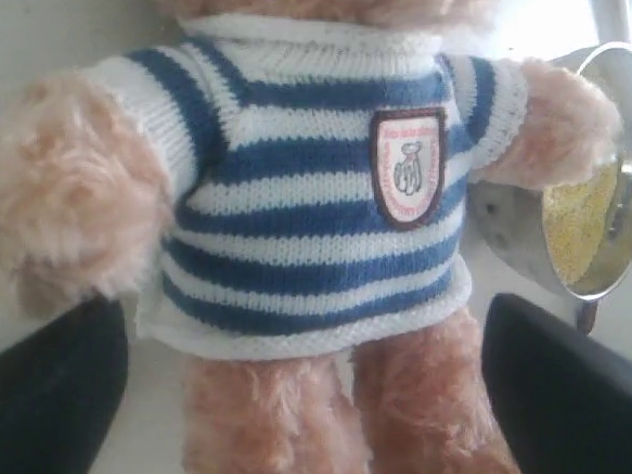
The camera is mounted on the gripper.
Query: how far away is pixel (331, 246) from the camera in this shot
Result: 14.2 cm
Query: What's the distance from my viewpoint to pixel (273, 450)?
Result: 14.7 cm
Query: depth from camera for pixel (613, 281)
Result: 30.3 cm
Query: Pixel (620, 341) or pixel (120, 23), farther from camera?
Result: pixel (620, 341)
Query: Measure how far pixel (336, 205) and pixel (273, 450) are from each other.
Result: 6.8 cm
Query: Say the depth of pixel (336, 205).
Result: 14.0 cm
